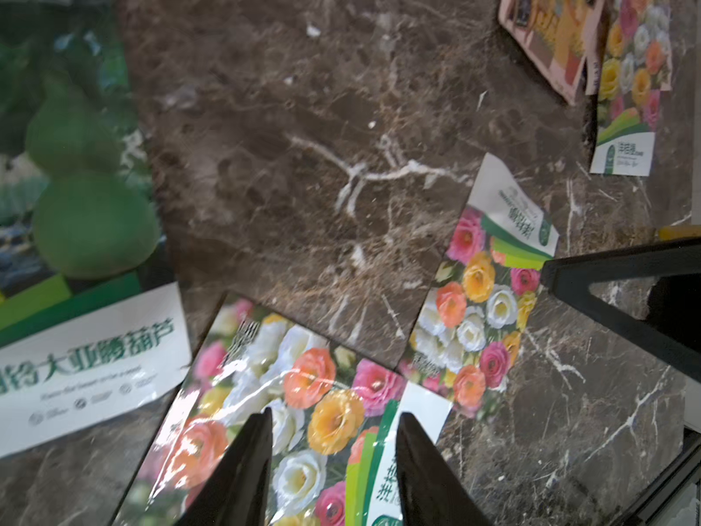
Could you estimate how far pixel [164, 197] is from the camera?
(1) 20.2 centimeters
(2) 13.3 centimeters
(2) 13.3 centimeters

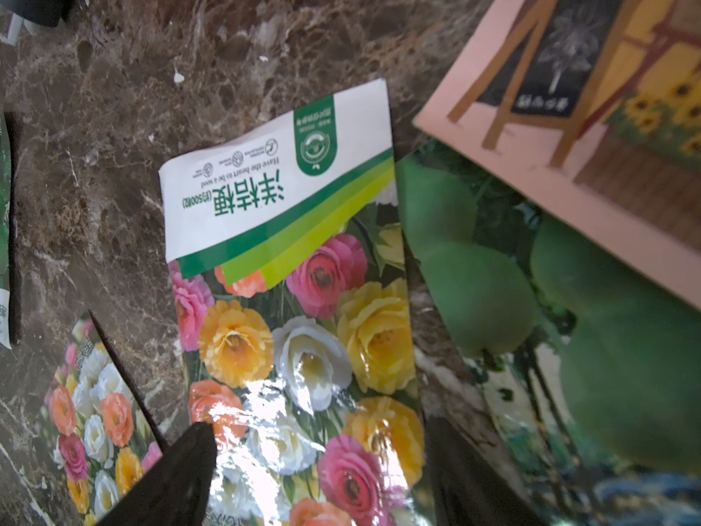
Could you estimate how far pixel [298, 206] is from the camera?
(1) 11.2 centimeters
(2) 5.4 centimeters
(1) 11.2 centimeters

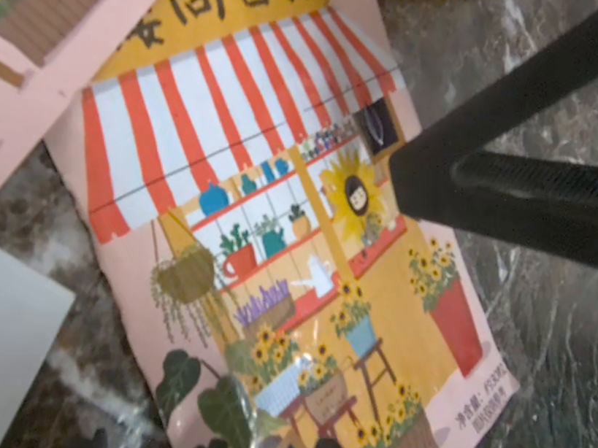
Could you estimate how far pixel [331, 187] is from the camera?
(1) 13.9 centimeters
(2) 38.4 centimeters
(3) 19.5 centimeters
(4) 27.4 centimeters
(1) 13.9 centimeters

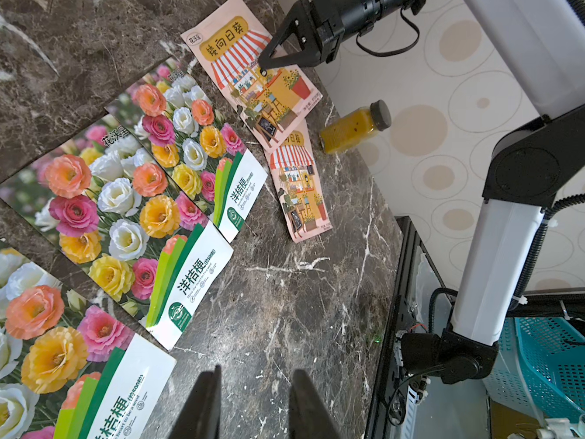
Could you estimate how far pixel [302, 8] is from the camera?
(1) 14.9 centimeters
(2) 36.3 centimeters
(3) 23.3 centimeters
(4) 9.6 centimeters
(2) 36.3 centimeters

